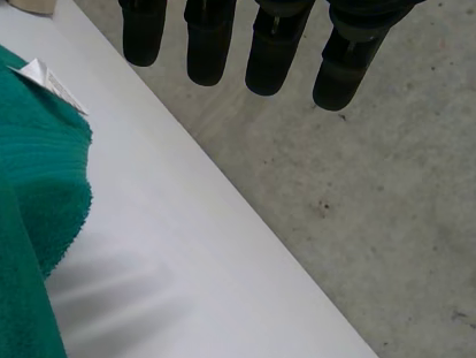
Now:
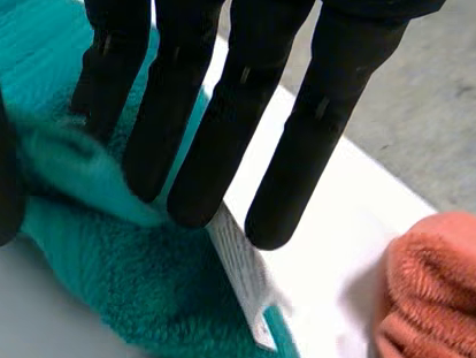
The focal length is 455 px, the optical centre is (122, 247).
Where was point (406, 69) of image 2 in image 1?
[412, 285]
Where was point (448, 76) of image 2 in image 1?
[447, 300]
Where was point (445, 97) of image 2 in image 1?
[442, 317]
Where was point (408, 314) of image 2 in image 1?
out of view
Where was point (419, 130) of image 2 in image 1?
[417, 338]
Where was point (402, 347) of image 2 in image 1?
out of view
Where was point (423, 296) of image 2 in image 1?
out of view
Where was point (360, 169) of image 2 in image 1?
out of view
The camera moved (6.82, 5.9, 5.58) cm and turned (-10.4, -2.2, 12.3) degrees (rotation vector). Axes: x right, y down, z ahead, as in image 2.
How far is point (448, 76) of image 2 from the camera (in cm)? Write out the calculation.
Same point in image 1: (447, 300)
Lens distortion: too large to triangulate
Depth ~ 47.0 cm
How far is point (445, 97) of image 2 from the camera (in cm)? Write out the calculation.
Same point in image 1: (442, 317)
Lens distortion: too large to triangulate
Depth ~ 47.8 cm
